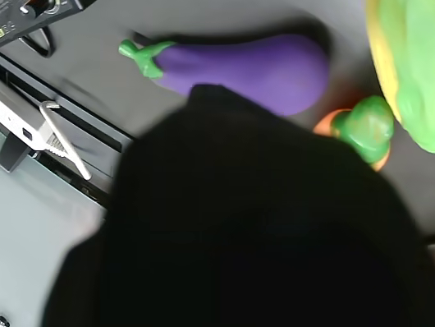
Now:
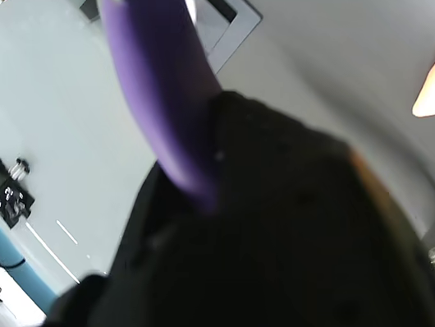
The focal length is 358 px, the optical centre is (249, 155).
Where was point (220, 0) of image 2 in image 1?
[102, 135]
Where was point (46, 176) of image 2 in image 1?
[24, 324]
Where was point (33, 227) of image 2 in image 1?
out of view
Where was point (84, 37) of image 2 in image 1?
[10, 189]
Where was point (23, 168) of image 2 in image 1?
[3, 323]
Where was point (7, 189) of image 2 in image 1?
out of view
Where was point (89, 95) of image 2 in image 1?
[32, 243]
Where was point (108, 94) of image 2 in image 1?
[48, 237]
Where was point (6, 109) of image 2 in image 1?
out of view
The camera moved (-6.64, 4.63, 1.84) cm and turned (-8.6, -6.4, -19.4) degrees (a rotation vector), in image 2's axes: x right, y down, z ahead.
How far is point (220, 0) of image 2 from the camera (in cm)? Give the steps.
Same point in image 1: (102, 135)
Lens distortion: too large to triangulate
Depth by eye ≈ 36.0 cm
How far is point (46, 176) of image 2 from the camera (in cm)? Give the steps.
Same point in image 1: (24, 324)
Lens distortion: too large to triangulate
Depth by eye ≈ 44.5 cm
